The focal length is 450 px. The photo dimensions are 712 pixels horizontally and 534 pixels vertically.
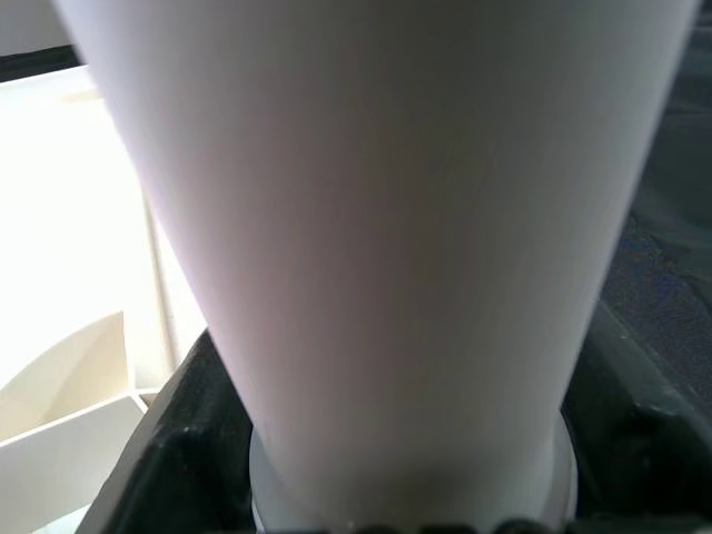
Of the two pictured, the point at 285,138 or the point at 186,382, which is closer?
the point at 285,138

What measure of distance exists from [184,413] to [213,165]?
3.5 cm

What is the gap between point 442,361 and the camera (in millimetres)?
55

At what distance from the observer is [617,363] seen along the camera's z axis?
0.06m

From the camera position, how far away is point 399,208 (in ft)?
0.15

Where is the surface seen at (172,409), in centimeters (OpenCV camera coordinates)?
(-2.6, 2.1, 6.2)

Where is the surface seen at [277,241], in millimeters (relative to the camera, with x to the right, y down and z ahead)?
(-8, -2, 47)

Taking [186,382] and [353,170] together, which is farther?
[186,382]

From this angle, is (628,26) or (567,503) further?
(567,503)

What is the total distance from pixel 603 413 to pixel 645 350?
0.01m

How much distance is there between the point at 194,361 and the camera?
72 millimetres

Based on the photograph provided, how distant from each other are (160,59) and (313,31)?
0.01 metres

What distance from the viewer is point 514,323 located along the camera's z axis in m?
0.06

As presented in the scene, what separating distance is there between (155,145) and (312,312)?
0.97 inches

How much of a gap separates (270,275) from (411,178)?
1.9cm

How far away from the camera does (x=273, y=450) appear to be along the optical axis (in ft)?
0.20

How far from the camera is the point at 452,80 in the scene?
4.0 centimetres

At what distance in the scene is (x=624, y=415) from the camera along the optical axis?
0.199 feet

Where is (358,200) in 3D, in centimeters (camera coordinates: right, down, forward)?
(0.0, -0.6, 4.4)

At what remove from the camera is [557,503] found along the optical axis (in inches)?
2.54
